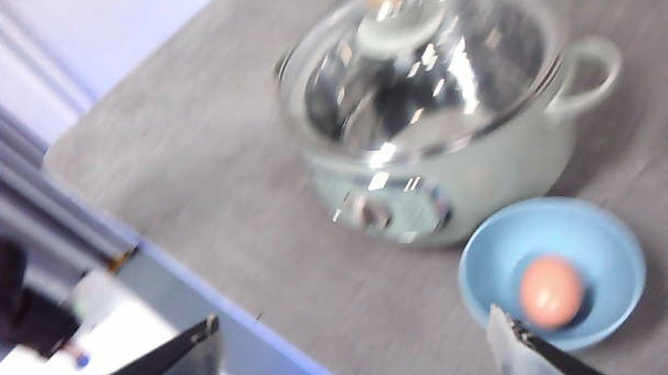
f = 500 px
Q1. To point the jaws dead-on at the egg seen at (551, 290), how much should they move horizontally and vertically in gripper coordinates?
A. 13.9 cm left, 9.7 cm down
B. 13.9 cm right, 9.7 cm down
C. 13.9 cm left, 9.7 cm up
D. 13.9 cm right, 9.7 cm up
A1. B. 13.9 cm right, 9.7 cm down

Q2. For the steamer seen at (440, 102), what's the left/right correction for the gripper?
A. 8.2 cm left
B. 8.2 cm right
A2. B. 8.2 cm right

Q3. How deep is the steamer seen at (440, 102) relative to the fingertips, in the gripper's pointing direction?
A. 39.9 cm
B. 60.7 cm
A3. A. 39.9 cm

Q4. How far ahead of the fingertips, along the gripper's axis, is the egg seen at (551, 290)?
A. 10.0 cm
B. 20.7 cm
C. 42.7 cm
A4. B. 20.7 cm

